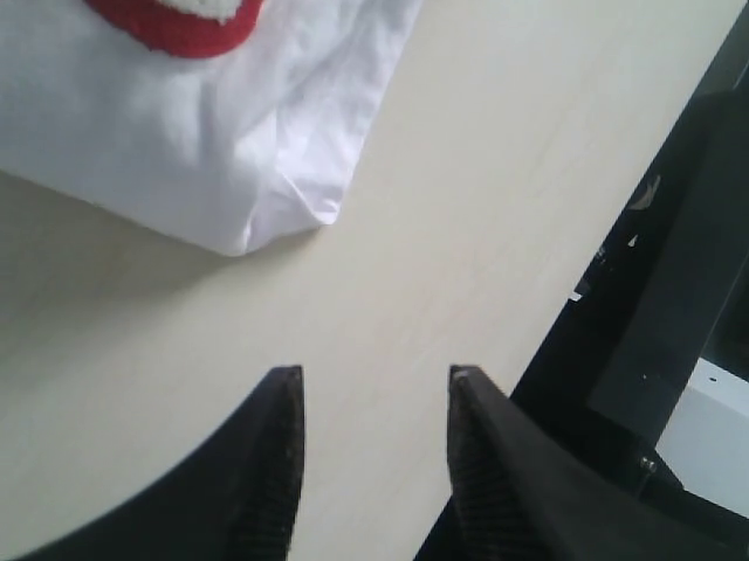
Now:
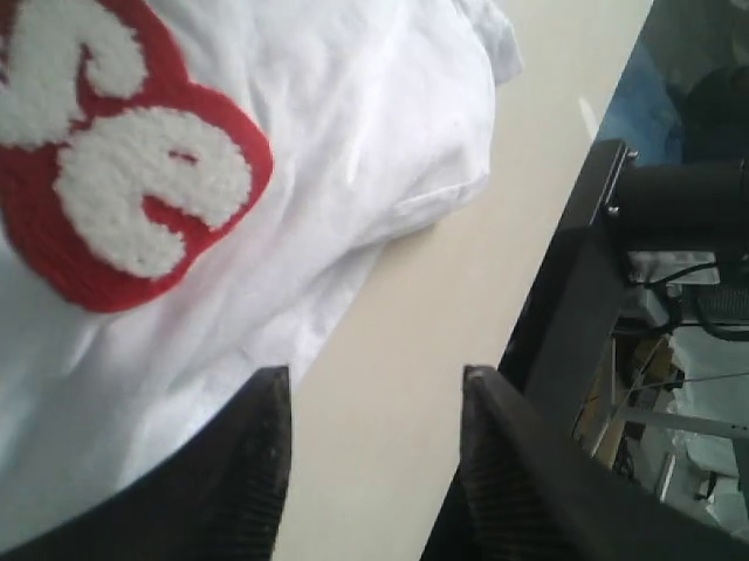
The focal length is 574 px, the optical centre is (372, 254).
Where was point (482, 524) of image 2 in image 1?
on the gripper
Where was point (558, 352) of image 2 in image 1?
[692, 242]
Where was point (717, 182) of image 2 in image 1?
out of view
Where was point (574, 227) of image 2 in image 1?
[713, 93]
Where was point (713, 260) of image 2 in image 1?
out of view
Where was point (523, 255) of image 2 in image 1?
[637, 129]
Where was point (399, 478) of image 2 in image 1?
[461, 358]
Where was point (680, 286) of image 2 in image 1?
out of view
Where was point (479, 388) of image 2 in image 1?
on the gripper
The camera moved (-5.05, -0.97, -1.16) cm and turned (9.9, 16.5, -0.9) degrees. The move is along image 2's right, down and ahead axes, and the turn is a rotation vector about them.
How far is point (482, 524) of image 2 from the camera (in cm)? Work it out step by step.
In image 1: it moves with the camera, so can't triangulate
Depth by eye ≈ 10.3 cm
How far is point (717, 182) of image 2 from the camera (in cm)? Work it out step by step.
In image 1: out of view, so can't triangulate
Depth by eye ≈ 41.2 cm
